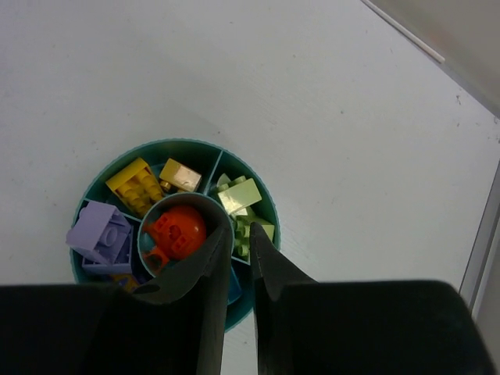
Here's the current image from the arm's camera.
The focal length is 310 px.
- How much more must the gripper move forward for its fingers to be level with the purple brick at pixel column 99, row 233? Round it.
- 2 cm.
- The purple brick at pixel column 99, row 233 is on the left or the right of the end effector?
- Left.
